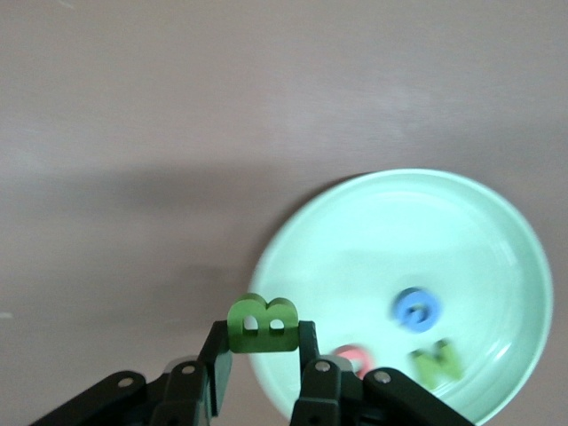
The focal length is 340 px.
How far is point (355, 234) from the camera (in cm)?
23.4
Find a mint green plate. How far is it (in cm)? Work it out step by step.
Location: (387, 232)
Endpoints: (291, 218), (546, 335)
Size in pixels = sqrt((546 - 291)**2 + (335 - 218)**2) = 281 px
Physical size ~ 18.5 cm
Depth = focal length * physical size / size in pixels = 340 * 18.5 / 281 = 22.4 cm
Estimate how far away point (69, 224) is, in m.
0.23
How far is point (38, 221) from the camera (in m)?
0.23
